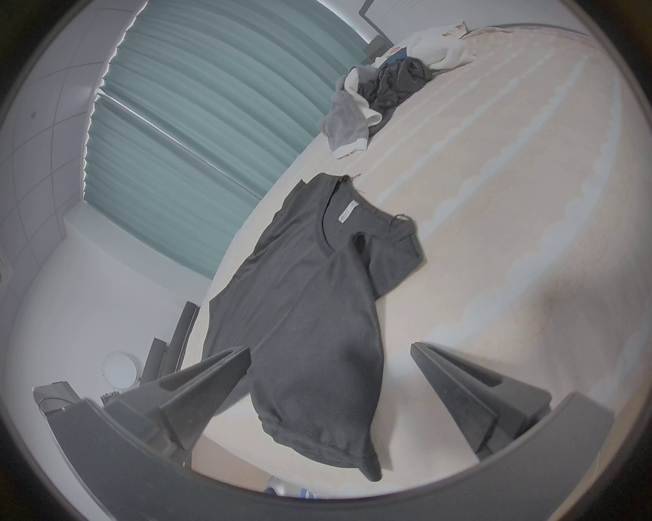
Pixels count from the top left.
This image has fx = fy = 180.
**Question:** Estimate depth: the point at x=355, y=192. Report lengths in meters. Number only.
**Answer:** 0.227

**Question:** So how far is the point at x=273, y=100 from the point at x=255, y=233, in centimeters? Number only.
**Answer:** 128.7

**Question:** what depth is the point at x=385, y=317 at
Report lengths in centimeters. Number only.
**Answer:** 11.4

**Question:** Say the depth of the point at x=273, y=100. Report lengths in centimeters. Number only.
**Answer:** 109.7

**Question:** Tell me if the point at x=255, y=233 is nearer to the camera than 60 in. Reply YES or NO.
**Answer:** YES.

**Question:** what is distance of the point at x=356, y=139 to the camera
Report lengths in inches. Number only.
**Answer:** 12.0

